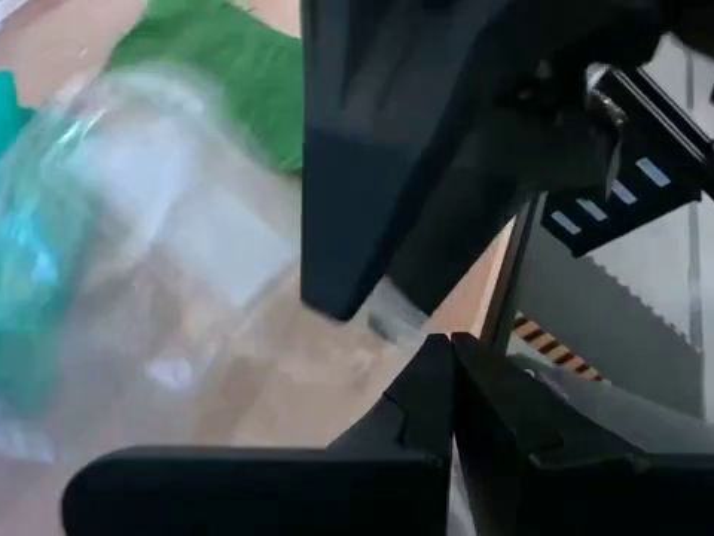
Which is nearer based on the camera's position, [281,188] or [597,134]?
[597,134]

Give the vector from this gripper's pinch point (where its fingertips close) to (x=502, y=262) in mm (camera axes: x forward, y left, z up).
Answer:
(208, -77, 23)

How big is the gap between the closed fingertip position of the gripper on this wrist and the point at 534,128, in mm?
66

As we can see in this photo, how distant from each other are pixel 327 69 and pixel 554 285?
5.124 feet

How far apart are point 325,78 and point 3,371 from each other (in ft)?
0.531

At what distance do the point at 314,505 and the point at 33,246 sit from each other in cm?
20.2

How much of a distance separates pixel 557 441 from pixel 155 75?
0.259 metres

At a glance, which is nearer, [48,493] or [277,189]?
[48,493]

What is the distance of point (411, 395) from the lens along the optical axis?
0.073m

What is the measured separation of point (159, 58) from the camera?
0.839 feet

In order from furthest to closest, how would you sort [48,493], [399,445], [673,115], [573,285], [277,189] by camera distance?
[573,285], [673,115], [277,189], [48,493], [399,445]

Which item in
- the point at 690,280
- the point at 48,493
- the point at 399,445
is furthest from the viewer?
the point at 690,280

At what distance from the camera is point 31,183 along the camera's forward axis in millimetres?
203

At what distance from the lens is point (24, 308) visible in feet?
0.612

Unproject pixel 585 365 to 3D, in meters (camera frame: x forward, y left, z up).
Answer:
(1.433, -0.710, -0.303)

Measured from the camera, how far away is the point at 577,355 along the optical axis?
4.692 ft

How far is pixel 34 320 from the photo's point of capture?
0.186 metres

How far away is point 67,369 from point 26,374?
12 millimetres

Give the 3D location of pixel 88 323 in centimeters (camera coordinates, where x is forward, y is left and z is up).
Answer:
(19.4, 10.2, -2.1)

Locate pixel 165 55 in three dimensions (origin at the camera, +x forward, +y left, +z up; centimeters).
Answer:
(25.8, 9.8, 11.0)

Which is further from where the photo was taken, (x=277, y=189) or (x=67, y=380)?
(x=277, y=189)

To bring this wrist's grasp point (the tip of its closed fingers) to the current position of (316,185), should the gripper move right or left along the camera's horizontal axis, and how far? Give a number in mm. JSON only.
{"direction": "left", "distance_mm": 27}

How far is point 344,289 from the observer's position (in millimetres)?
94

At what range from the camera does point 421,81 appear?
0.080 metres

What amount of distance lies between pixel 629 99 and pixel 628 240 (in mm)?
1598

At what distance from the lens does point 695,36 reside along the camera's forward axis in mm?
112

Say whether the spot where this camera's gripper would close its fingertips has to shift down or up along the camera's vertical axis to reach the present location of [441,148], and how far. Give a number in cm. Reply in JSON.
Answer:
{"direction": "up", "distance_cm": 4.1}
